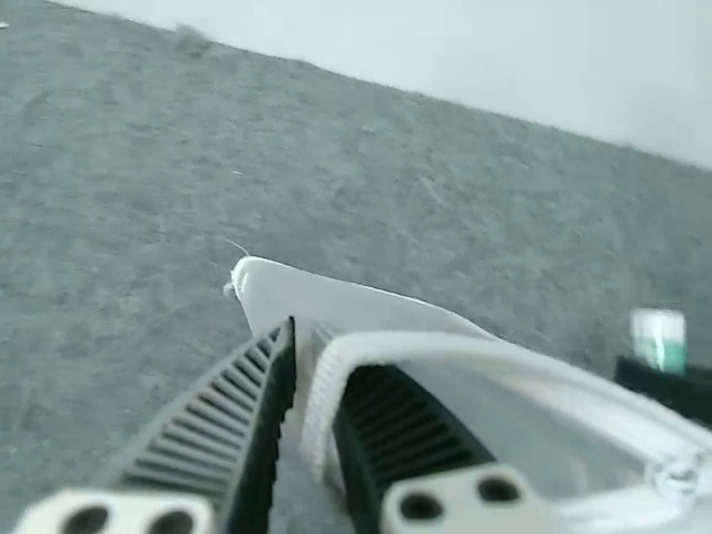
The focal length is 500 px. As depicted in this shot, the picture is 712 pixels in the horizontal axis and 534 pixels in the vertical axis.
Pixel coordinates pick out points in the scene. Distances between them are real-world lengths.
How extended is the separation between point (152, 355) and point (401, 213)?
0.18 metres

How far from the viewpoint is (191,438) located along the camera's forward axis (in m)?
0.09

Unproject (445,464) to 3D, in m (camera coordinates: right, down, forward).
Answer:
(0.015, 0.032, 0.084)

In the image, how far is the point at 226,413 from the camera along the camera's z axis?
3.90 inches

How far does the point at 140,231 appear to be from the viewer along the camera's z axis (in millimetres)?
305

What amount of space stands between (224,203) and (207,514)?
273 millimetres

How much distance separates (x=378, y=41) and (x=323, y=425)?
0.38 m

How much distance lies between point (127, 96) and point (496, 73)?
0.963 ft

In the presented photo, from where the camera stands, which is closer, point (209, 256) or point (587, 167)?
point (209, 256)

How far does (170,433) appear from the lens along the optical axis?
9.2cm

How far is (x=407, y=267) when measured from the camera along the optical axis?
12.52 inches

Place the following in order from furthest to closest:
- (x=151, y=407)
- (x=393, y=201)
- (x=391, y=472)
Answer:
(x=393, y=201), (x=151, y=407), (x=391, y=472)

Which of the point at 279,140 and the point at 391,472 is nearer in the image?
the point at 391,472

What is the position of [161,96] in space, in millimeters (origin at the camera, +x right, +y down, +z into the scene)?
(-142, -128, 368)

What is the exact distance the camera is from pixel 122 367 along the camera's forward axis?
26.2 centimetres

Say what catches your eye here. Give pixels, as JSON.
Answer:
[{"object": "pouch", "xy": [367, 334]}]

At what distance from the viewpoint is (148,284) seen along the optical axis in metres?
0.29

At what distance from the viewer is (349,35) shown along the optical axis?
413mm
